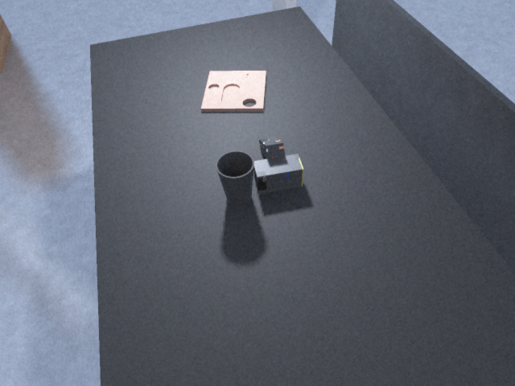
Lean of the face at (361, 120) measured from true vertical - 90°
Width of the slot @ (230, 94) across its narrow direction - 4.9 centimetres
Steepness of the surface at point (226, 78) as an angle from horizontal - 0°
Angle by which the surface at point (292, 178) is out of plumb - 0°
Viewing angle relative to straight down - 41°
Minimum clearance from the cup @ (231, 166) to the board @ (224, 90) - 28.5 centimetres
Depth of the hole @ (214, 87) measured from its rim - 0.9 centimetres
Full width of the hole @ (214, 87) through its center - 3.3 centimetres
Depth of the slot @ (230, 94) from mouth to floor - 0.7 centimetres
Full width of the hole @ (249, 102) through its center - 4.0 centimetres
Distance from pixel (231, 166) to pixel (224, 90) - 39.5 centimetres
